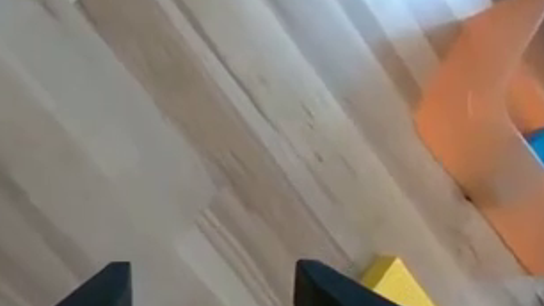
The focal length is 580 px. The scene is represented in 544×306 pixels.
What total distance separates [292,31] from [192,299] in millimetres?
162

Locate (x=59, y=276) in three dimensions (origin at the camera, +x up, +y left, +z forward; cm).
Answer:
(-5.7, 9.7, 25.0)

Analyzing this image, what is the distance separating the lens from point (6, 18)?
0.812 feet

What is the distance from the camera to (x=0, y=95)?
0.243 meters

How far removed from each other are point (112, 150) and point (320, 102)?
0.434ft

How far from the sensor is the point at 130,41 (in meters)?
0.283

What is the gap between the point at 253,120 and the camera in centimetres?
32.1

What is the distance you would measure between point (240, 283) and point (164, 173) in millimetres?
73

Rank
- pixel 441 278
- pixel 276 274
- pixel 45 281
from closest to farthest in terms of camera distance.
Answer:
pixel 45 281, pixel 276 274, pixel 441 278

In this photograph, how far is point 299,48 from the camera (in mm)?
344

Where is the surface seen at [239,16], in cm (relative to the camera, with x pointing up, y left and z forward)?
(7.4, 1.9, 32.2)

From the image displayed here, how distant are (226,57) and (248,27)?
0.075 ft

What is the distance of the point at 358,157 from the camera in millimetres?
362

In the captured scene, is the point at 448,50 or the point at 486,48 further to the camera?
the point at 448,50

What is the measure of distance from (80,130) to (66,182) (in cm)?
2.6

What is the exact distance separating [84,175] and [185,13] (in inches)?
4.00

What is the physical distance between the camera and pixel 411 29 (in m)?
0.398

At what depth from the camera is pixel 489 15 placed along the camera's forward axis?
16.16 inches

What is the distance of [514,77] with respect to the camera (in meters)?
0.454

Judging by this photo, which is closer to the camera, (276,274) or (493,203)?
(276,274)

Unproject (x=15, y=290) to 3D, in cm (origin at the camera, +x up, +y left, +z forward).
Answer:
(-6.1, 11.3, 23.8)

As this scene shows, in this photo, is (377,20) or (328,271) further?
(377,20)

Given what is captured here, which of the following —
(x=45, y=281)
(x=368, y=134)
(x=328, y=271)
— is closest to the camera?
(x=328, y=271)
